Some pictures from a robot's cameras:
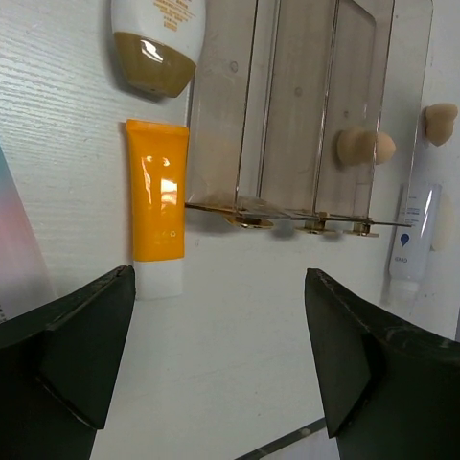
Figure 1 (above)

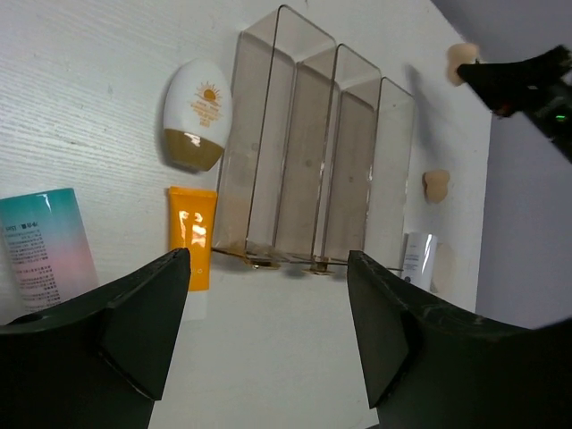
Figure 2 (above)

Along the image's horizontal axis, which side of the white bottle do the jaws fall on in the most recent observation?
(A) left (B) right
B
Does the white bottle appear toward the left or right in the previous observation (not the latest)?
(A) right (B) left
A
